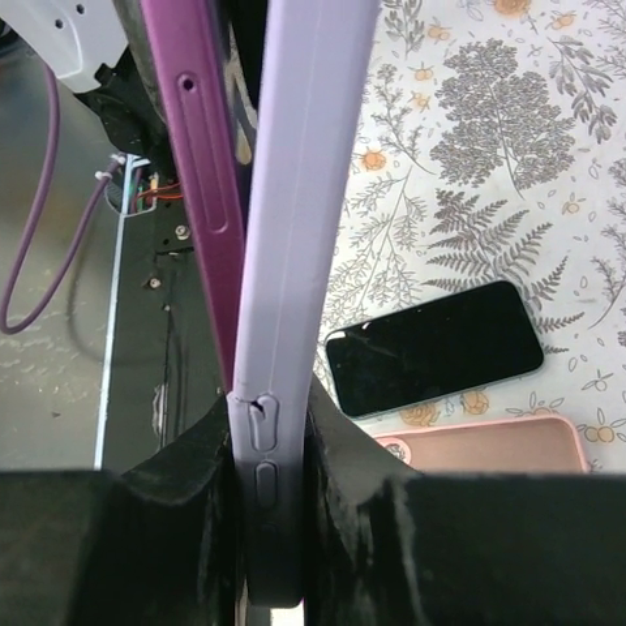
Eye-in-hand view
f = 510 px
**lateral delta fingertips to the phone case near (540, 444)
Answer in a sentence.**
To line the gripper up with the phone case near (540, 444), it needs to move 0.173 m right.

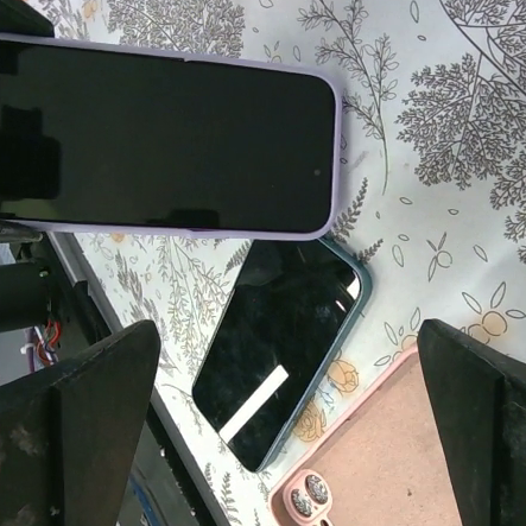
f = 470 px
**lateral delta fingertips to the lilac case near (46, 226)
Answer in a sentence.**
To line the gripper up with the lilac case near (46, 226), it needs to move 0.095 m left.

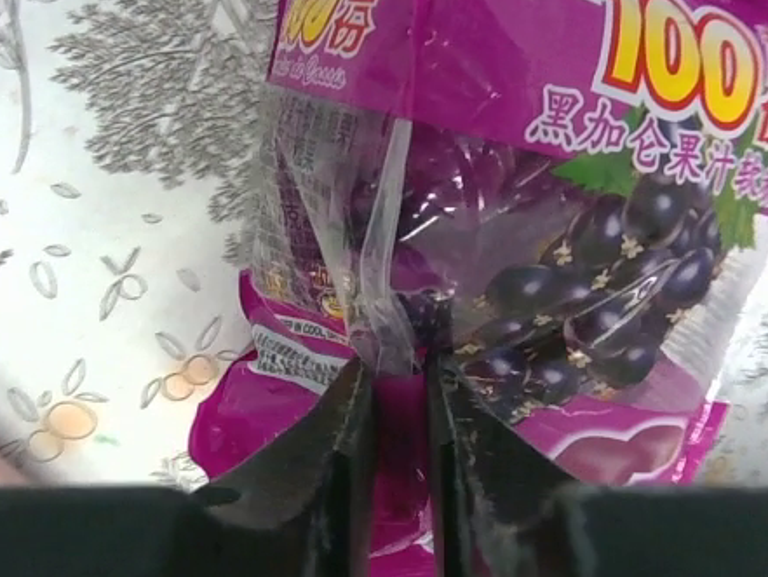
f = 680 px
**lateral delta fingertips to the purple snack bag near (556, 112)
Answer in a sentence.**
To line the gripper up with the purple snack bag near (556, 112), it needs to move 0.028 m right.

